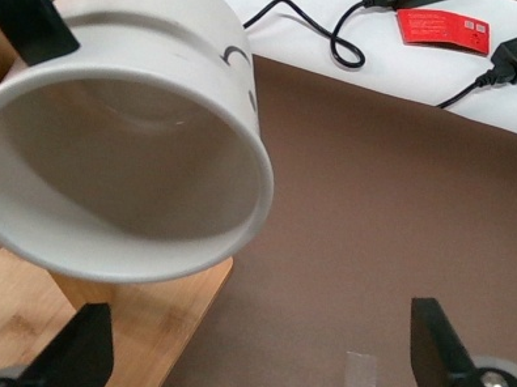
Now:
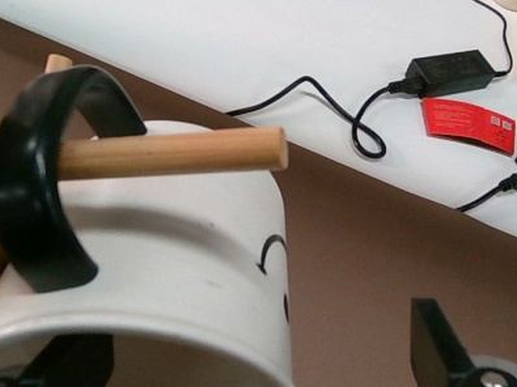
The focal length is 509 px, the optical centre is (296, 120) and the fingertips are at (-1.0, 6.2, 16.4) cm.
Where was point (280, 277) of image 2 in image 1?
[244, 76]
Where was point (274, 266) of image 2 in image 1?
[236, 64]
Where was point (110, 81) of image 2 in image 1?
out of view
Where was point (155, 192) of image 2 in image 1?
[126, 1]
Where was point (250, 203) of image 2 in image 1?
[211, 18]
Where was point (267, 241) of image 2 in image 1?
[229, 48]
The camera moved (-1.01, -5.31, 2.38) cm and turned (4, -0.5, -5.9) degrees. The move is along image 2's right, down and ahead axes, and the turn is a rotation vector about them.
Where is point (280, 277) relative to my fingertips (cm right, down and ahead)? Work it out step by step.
In image 1: (244, 76)
Lens distortion: small
Corrected for the turn = (244, 76) rotated by (-4, 0.5, 5.9) degrees = (252, 107)
Parallax in y = 107 − 277 = -170 px
Pixels from centre = 107 − 120 = -13 px
Depth = (focal length × move down − pixels from centre × move ahead) / parallax = (509 × (-5.31) − (-13) × 2.38) / (-170) = (-2702.79 − (-30.94)) / (-170) = -2671.85 / (-170) = 15.7 cm
Right of the camera = (x − centre x) × depth / focal length = (280 − 296) × 15.7 / 509 = -0.5 cm
Down from the camera = (y − centre y) × depth / focal length = (277 − 120) × 15.7 / 509 = 4.8 cm
From the fingertips = (right, down, depth) − fingertips = (-0.5, 4.8, 15.7) − (-1.0, 6.2, 16.4) = (0.5, -1.4, -0.7) cm
Would closing now pinch that exact spot? maybe
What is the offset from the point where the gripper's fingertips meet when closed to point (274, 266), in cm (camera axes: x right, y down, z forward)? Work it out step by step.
In image 1: (236, 64)
Lens distortion: small
Corrected for the turn = (236, 64) rotated by (-4, 0.5, 5.9) degrees = (245, 94)
Parallax in y = 94 − 266 = -172 px
Pixels from centre = 94 − 120 = -26 px
Depth = (focal length × move down − pixels from centre × move ahead) / parallax = (509 × (-5.31) − (-26) × 2.38) / (-172) = (-2702.79 − (-61.88)) / (-172) = -2640.91 / (-172) = 15.4 cm
Right of the camera = (x − centre x) × depth / focal length = (274 − 296) × 15.4 / 509 = -0.7 cm
Down from the camera = (y − centre y) × depth / focal length = (266 − 120) × 15.4 / 509 = 4.4 cm
From the fingertips = (right, down, depth) − fingertips = (-0.7, 4.4, 15.4) − (-1.0, 6.2, 16.4) = (0.3, -1.8, -1.0) cm
Would closing now pinch that exact spot? no
